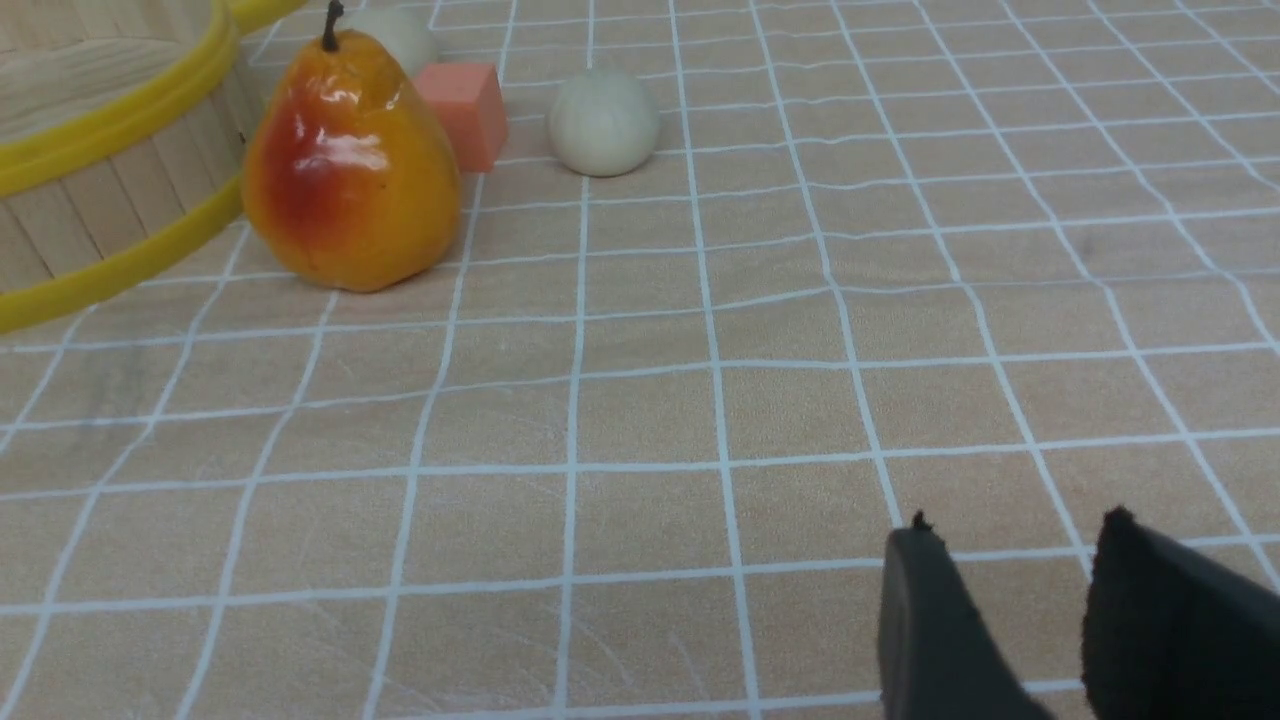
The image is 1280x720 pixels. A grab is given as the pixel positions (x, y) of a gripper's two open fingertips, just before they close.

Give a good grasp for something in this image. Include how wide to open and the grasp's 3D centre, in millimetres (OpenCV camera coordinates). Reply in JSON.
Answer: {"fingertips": [[530, 136], [680, 142]], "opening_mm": 72, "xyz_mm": [-26, -111, 424]}

